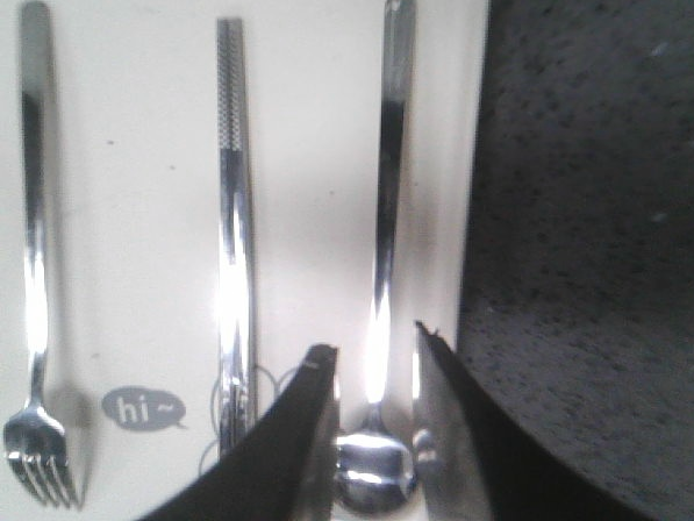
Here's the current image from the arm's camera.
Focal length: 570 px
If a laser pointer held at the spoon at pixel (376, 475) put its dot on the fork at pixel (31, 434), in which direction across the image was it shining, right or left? Left.
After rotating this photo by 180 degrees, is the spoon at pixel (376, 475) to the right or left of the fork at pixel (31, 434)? Left.
